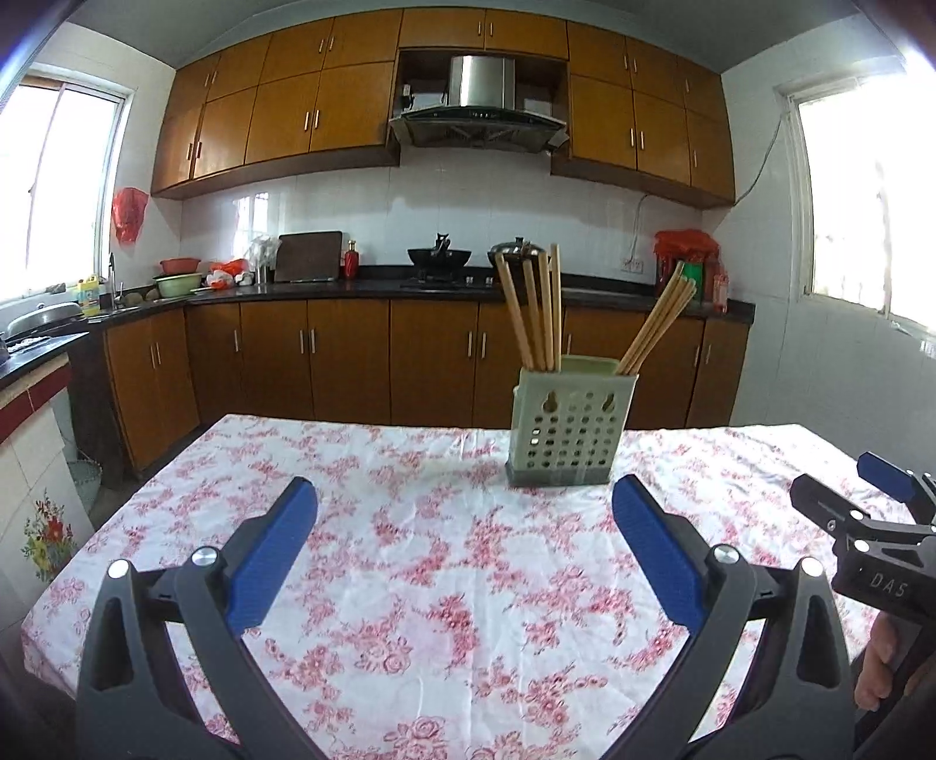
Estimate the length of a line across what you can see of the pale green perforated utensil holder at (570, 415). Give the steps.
True size ≈ 14.8 cm
Edges: (564, 485), (579, 356)
Size in pixels = sqrt((579 - 564)^2 + (485 - 356)^2) = 130 px
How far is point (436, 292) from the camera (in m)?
1.404
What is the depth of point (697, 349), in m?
1.509
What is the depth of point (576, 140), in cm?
138.0
